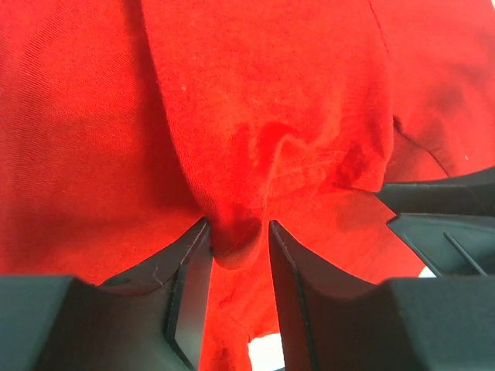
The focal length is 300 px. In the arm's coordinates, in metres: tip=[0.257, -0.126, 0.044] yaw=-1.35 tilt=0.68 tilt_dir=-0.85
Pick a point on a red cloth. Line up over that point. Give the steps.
Red cloth: pixel (153, 115)
Where the gripper would land: (236, 222)
Error right in the picture ≈ -0.026 m
Error up in the picture ≈ 0.054 m
Picture right, in the arm's axes = (cos(yaw), sin(yaw)) = (cos(-1.35), sin(-1.35)) = (0.219, -0.976)
Picture up, in the arm's axes = (-sin(yaw), cos(yaw)) = (0.976, 0.219)
Move = error right × picture right + error up × picture up = -0.026 × (0.219, -0.976) + 0.054 × (0.976, 0.219) = (0.047, 0.037) m
Target = tip + move = (0.257, -0.126) + (0.047, 0.037) = (0.304, -0.089) m
Distance to move = √(0.047² + 0.037²) = 0.060 m
Lined up already (within 0.02 m)? 0.060 ≥ 0.02, so no
